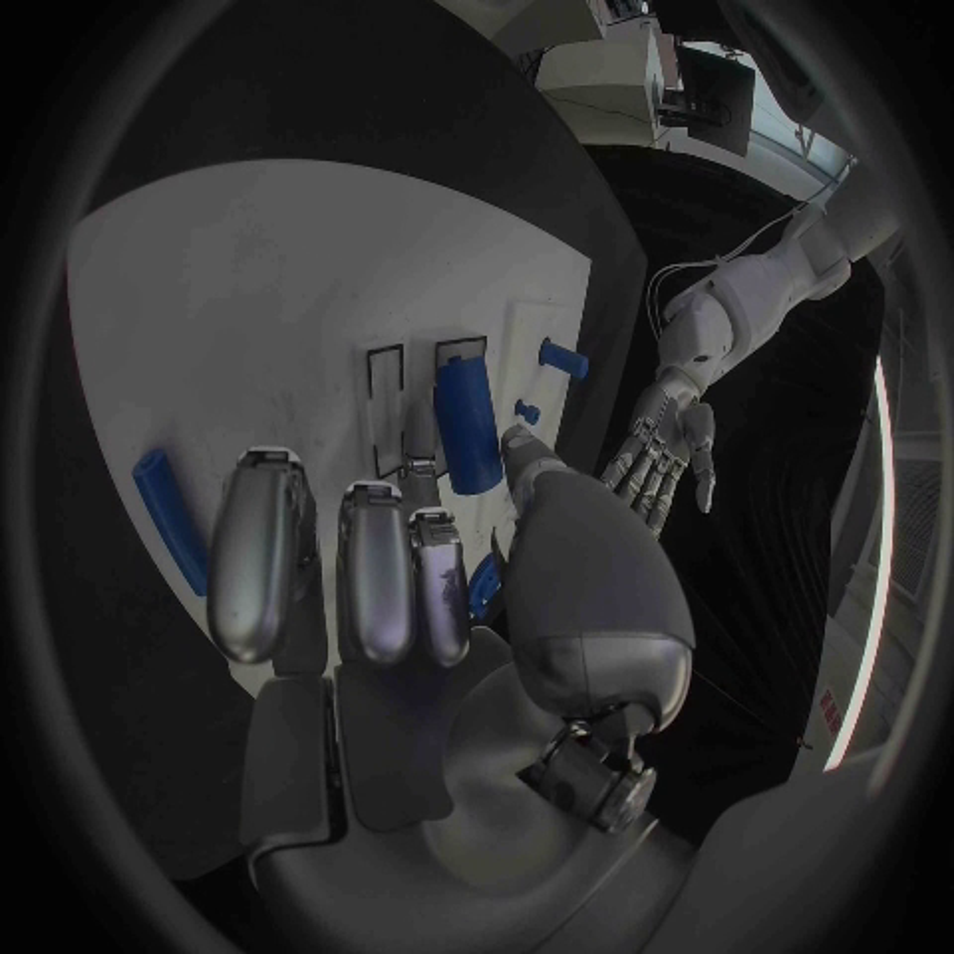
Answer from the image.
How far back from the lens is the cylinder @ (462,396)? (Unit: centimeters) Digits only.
13.2
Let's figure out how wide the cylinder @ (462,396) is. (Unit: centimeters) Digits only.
2.8
